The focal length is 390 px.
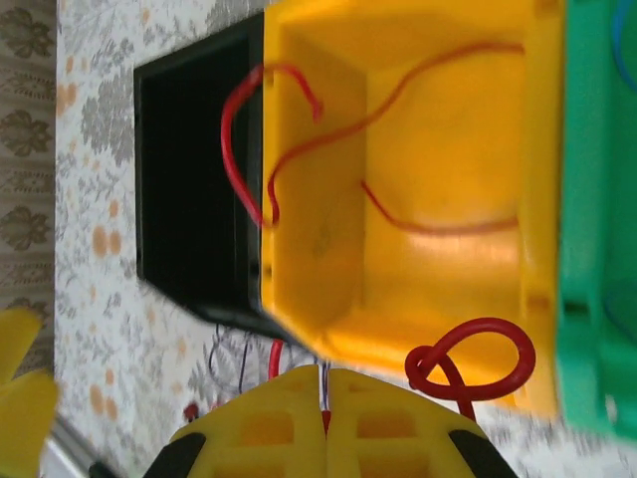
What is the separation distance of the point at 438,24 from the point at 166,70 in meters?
0.157

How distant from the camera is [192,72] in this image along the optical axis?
23.4cm

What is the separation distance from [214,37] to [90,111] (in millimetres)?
354

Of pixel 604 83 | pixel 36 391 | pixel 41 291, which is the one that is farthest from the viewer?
pixel 41 291

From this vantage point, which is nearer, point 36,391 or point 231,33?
point 36,391

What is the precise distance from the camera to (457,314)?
206mm

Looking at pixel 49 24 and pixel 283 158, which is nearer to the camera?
pixel 283 158

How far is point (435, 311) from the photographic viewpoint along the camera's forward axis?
8.39 inches

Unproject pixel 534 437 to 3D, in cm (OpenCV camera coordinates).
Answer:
(10.5, 9.7, 18.8)

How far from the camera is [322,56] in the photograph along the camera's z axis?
0.197 metres

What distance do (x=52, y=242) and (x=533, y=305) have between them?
0.704 meters

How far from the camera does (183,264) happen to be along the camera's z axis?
0.277 meters

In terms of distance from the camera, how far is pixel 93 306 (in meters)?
0.485

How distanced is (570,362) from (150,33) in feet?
1.426

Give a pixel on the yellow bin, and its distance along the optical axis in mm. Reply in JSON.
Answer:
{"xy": [448, 149], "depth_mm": 206}

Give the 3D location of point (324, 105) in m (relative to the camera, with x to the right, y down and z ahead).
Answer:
(0.002, -0.069, 0.201)

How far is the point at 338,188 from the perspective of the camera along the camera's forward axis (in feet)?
0.702

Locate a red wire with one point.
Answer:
[475, 359]

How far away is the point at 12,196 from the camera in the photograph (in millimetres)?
569
